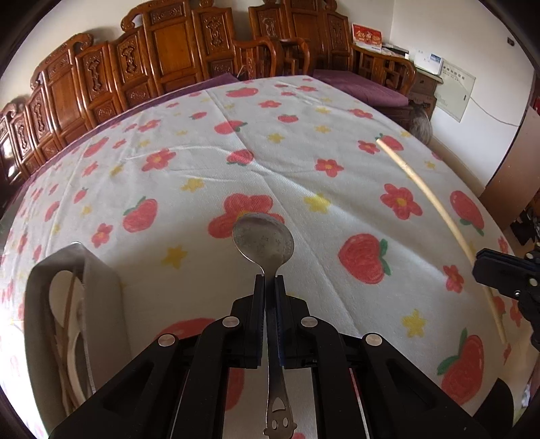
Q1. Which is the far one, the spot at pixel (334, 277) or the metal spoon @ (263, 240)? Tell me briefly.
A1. The spot at pixel (334, 277) is further away.

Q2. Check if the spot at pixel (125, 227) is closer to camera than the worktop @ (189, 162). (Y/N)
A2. Y

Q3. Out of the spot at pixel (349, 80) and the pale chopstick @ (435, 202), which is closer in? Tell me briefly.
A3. The pale chopstick @ (435, 202), it seems.

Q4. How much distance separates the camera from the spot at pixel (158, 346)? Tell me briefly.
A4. Looks like 0.060 m.

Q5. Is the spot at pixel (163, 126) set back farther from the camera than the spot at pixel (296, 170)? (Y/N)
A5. Y

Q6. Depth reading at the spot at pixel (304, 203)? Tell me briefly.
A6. Estimated at 0.206 m.

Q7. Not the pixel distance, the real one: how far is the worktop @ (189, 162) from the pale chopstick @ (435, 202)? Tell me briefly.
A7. Close to 0.333 m.

